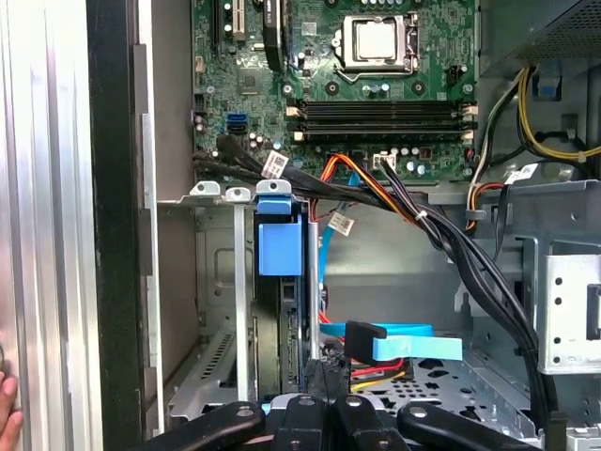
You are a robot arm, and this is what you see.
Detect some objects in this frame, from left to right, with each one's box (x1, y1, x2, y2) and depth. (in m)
metal drive bracket: [168, 319, 237, 421], 0.225 m
metal drive bracket: [190, 181, 221, 197], 0.185 m
green motherboard: [193, 0, 477, 184], 0.322 m
black cable bundle: [194, 136, 558, 428], 0.231 m
metal drive bracket: [224, 187, 254, 401], 0.185 m
metal drive bracket: [255, 179, 292, 195], 0.185 m
blue plastic latch: [256, 195, 292, 215], 0.181 m
blue plastic latch: [258, 219, 302, 276], 0.188 m
blue flat cable: [319, 172, 361, 288], 0.289 m
blue flat cable: [320, 323, 434, 336], 0.236 m
cpu processor: [331, 13, 419, 83], 0.318 m
blue plastic latch: [373, 335, 463, 362], 0.134 m
metal drive bracket: [539, 255, 601, 375], 0.186 m

